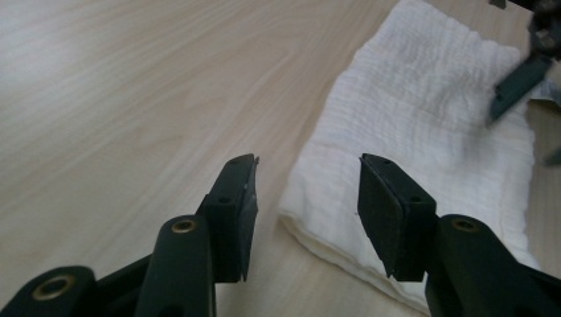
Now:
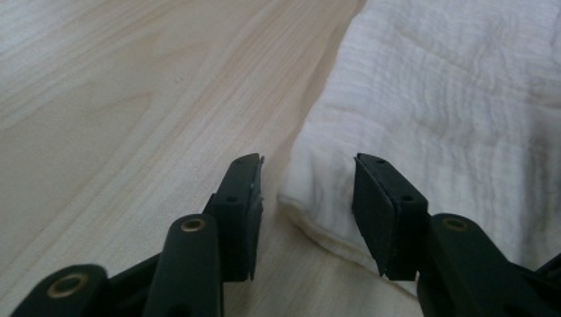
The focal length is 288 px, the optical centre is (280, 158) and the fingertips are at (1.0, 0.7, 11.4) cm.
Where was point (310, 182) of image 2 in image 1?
[302, 197]
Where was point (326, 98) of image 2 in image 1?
[315, 137]
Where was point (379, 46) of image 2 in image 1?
[358, 97]
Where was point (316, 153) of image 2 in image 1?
[307, 178]
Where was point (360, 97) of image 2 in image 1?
[341, 136]
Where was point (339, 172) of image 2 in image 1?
[325, 192]
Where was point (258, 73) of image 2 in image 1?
[264, 121]
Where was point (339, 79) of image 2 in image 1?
[325, 123]
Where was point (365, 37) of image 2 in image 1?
[347, 90]
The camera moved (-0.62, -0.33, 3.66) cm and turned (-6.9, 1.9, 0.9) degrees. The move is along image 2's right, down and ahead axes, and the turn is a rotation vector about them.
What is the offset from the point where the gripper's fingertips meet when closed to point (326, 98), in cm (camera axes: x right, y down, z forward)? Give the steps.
Match in image 1: (315, 137)
Lens distortion: small
Corrected for the turn = (315, 137) rotated by (6.9, -1.9, -0.9) degrees = (305, 101)
Shift in x = 305 - 326 = -21 px
Pixels from centre = 305 - 280 = 25 px
Depth = (focal length * move right - pixels from centre * move ahead) / shift = (288 * (-0.62) - 25 * 3.66) / (-21) = (-178.56 - 91.5) / (-21) = -270.06 / (-21) = 12.9 cm
Right of the camera = (x - centre x) * depth / focal length = (326 - 280) * 12.9 / 288 = 2.1 cm
Down from the camera = (y - centre y) * depth / focal length = (98 - 158) * 12.9 / 288 = -2.7 cm
From the fingertips = (right, down, depth) - fingertips = (2.1, -2.7, 12.9) - (1.0, 0.7, 11.4) = (1.1, -3.4, 1.5) cm
Is that point where the fingertips would close? no
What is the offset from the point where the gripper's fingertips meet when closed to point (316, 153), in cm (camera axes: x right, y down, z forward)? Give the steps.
Match in image 1: (307, 178)
Lens distortion: small
Corrected for the turn = (307, 178) rotated by (6.9, -1.9, -0.9) degrees = (297, 143)
Shift in x = 297 - 316 = -19 px
Pixels from centre = 297 - 280 = 17 px
Depth = (focal length * move right - pixels from centre * move ahead) / shift = (288 * (-0.62) - 17 * 3.66) / (-19) = (-178.56 - 62.22) / (-19) = -240.78 / (-19) = 12.7 cm
Right of the camera = (x - centre x) * depth / focal length = (316 - 280) * 12.7 / 288 = 1.6 cm
Down from the camera = (y - centre y) * depth / focal length = (153 - 158) * 12.7 / 288 = -0.2 cm
From the fingertips = (right, down, depth) - fingertips = (1.6, -0.2, 12.7) - (1.0, 0.7, 11.4) = (0.6, -0.9, 1.3) cm
Is that point where the fingertips would close? no
